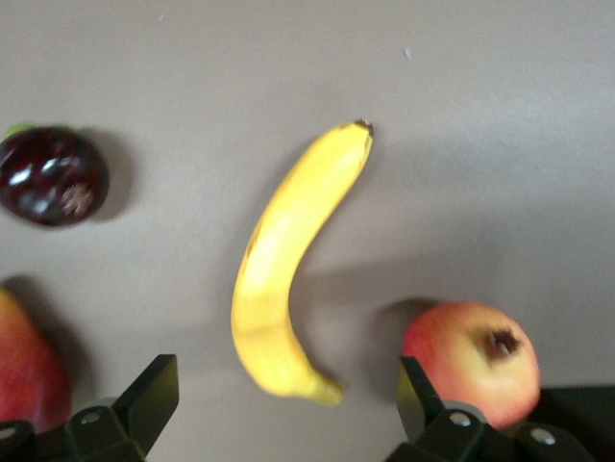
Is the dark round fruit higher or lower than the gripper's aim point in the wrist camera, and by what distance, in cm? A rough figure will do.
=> up 9 centimeters
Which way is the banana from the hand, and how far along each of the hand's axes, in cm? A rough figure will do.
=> right 1 centimeter, up 8 centimeters and forward 6 centimeters
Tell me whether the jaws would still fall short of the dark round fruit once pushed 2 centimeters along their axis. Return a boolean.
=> true
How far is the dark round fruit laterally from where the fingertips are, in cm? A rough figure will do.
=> left 13 centimeters
